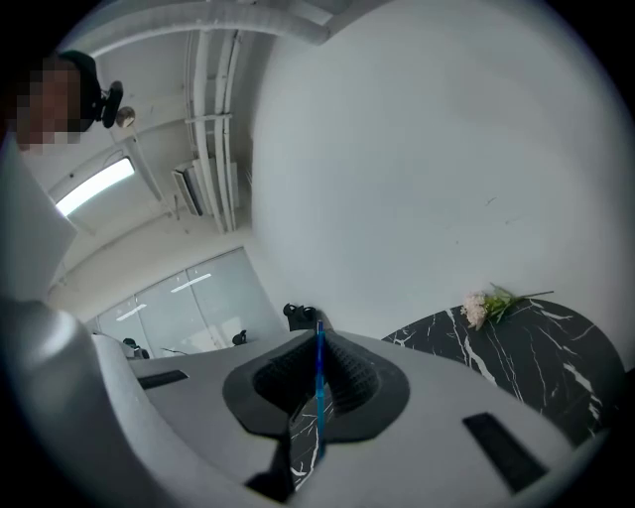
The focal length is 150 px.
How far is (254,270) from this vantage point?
2.731 meters

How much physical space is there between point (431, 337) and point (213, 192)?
275.1 centimetres

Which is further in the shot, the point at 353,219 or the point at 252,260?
the point at 252,260

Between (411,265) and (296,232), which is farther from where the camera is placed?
(296,232)

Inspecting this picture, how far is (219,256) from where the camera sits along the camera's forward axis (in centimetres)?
260.9

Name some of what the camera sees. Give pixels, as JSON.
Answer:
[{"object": "thin blue stick", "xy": [318, 392]}]

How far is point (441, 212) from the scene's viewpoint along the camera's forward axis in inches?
16.82

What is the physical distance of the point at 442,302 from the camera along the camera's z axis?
519 mm

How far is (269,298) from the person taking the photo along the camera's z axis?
2.636 metres

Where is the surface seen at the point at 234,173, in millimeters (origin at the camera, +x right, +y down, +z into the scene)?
(-1212, -1185, 1837)

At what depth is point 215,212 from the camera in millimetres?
2235

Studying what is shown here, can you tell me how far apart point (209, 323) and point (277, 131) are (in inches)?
115.30

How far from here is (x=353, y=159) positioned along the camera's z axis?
2.044 ft

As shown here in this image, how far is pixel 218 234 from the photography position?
2.743m

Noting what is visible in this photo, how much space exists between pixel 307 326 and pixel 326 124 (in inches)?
72.62

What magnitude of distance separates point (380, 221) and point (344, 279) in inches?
20.19

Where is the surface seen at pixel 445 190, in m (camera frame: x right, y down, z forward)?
(0.421, -0.217, 0.386)

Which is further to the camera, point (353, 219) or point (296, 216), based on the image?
point (296, 216)
